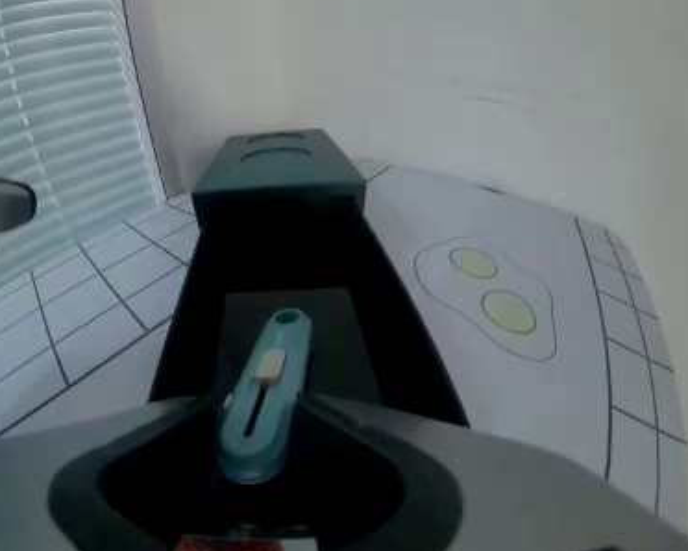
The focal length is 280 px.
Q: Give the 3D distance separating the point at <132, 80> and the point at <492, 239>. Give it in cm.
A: around 48.1 cm
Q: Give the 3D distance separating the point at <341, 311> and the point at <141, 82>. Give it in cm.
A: around 37.0 cm
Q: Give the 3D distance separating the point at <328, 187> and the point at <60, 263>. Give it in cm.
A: around 30.4 cm
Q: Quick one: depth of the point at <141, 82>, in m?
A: around 0.247 m
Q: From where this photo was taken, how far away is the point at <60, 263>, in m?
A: around 0.206 m
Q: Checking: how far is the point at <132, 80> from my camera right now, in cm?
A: around 24.7 cm
